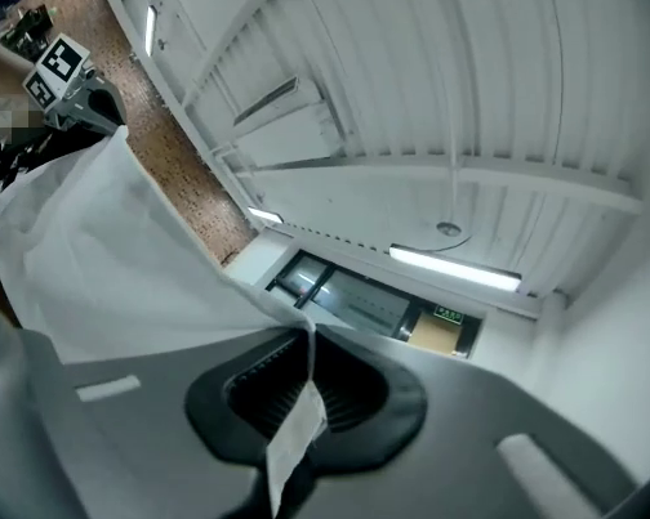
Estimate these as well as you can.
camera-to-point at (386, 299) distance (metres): 2.93
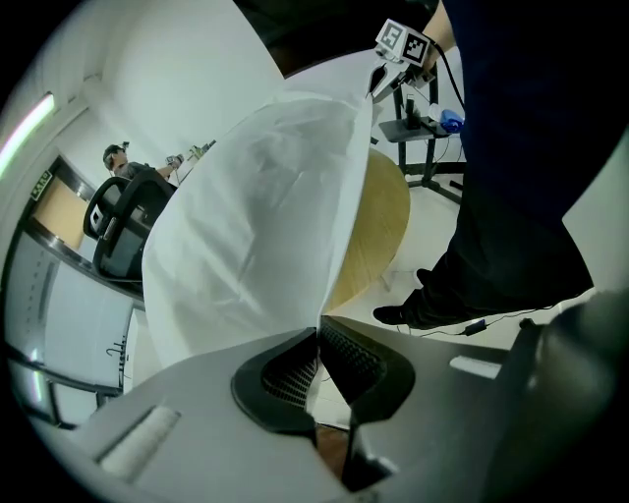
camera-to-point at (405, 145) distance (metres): 0.72
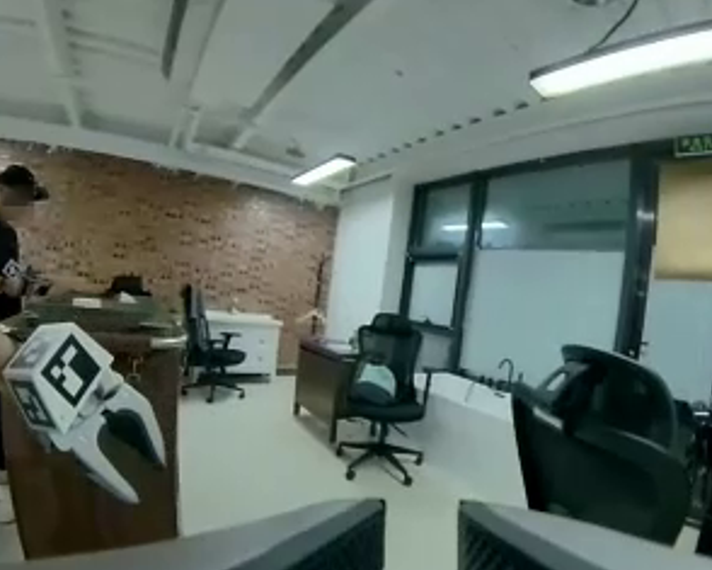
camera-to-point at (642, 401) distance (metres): 0.47
